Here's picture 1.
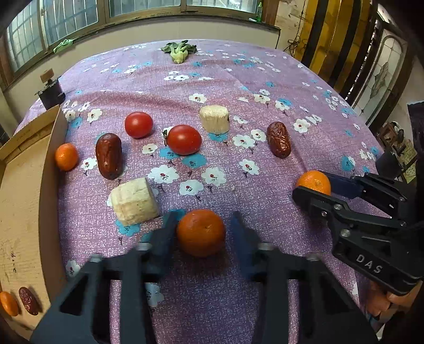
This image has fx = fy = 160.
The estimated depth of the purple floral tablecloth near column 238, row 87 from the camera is 9.3 in.
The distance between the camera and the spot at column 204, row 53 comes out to 14.4 in.
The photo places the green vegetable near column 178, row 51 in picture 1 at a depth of 12.0 in.
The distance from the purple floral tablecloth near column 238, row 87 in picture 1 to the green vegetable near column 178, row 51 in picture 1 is 7.9 in.
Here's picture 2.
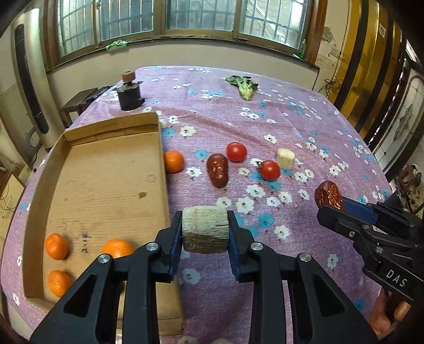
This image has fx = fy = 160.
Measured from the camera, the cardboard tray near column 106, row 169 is 8.7 in away.
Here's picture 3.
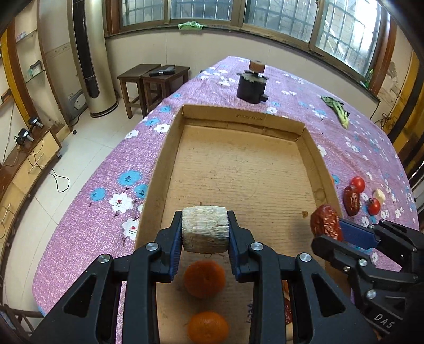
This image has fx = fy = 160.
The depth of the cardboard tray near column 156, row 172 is 6.1 in.
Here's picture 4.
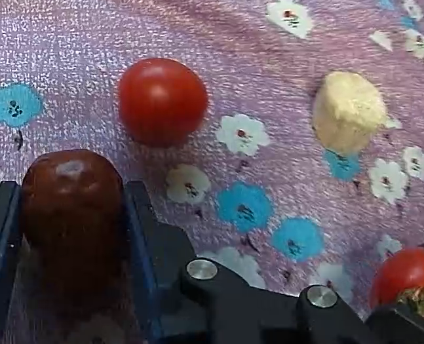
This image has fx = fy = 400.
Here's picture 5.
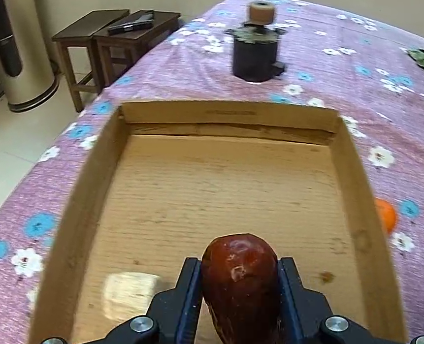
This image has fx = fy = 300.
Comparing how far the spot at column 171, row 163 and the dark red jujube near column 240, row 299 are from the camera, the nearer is the dark red jujube near column 240, row 299.
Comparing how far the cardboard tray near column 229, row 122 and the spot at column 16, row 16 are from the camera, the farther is the spot at column 16, row 16.
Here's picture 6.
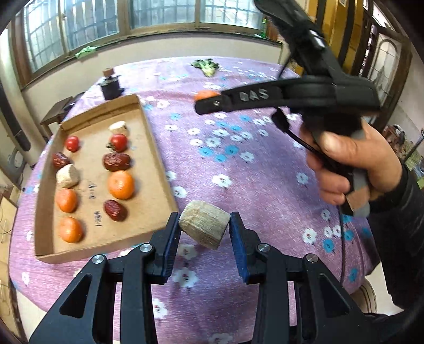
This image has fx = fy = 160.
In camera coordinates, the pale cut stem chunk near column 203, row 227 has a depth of 3.9 in.
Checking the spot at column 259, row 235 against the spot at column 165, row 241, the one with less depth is the spot at column 165, row 241.
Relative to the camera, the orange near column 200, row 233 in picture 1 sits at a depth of 3.9 in.
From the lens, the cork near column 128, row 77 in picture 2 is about 11.7 in away.
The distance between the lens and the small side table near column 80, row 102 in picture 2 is 39.4 in.
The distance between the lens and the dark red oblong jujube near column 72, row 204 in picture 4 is 3.9 in.
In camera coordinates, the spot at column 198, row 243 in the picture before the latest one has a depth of 8.1 in.
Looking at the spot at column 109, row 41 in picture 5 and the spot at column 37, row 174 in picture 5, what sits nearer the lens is the spot at column 37, row 174 in picture 5.
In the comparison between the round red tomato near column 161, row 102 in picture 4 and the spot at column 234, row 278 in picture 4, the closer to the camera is the spot at column 234, row 278 in picture 4.
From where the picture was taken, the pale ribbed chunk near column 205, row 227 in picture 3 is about 3.8 in away.
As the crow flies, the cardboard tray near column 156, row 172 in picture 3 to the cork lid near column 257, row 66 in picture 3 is 11.3 in.
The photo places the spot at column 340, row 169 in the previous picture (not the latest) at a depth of 9.7 in.
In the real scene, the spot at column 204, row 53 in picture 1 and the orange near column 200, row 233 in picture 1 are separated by 18.0 in, point to point.
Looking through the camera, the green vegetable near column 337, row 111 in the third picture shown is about 14.1 in away.
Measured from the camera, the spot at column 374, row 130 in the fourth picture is 6.6 in away.
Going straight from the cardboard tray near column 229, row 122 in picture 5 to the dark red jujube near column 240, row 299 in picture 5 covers 7.6 in.
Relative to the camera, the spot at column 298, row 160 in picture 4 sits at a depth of 6.7 in.
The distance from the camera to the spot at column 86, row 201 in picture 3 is 6.1 in.
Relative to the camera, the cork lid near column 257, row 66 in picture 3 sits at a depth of 10.5 in.
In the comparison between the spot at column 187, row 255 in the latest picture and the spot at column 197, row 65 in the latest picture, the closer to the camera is the spot at column 187, row 255 in the latest picture.
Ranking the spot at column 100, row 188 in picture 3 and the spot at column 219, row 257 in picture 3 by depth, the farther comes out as the spot at column 100, row 188 in picture 3.
